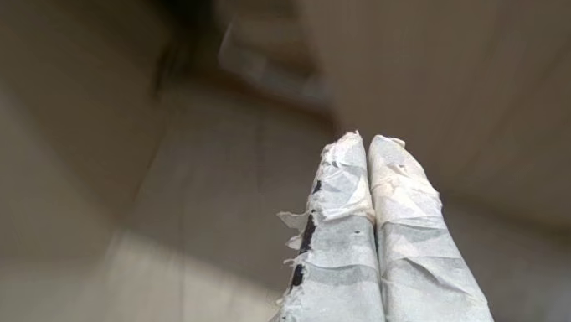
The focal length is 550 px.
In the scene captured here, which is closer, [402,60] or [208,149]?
[402,60]

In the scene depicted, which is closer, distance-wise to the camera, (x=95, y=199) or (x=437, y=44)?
(x=437, y=44)

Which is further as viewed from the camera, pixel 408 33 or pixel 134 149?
pixel 134 149

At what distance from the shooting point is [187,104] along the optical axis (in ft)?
4.132

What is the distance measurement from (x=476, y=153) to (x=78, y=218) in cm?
74.9

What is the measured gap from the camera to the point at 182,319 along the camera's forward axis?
1.168 metres

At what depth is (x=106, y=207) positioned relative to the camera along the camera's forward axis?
3.765 ft

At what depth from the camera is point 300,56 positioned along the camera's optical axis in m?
0.924

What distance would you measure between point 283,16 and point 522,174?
414 millimetres

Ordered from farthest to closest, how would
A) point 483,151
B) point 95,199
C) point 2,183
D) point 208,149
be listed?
point 208,149, point 95,199, point 2,183, point 483,151

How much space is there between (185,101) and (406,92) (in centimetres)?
77.4

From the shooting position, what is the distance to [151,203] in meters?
1.234

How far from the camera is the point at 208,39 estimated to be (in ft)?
3.789

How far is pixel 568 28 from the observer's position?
1.075 ft

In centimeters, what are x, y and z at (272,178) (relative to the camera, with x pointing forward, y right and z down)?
(120.1, -2.6, 3.8)

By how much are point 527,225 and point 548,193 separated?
0.346 m

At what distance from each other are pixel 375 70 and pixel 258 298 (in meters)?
0.734

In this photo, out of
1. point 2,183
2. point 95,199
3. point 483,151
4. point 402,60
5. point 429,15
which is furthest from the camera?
point 95,199

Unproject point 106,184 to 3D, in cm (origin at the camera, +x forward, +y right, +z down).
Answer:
(111.4, -35.5, 4.9)

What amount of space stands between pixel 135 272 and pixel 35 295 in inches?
9.35

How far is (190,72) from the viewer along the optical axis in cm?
118.2

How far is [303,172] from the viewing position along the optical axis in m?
1.188

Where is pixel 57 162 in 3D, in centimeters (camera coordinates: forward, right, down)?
(94.6, -38.3, 0.3)
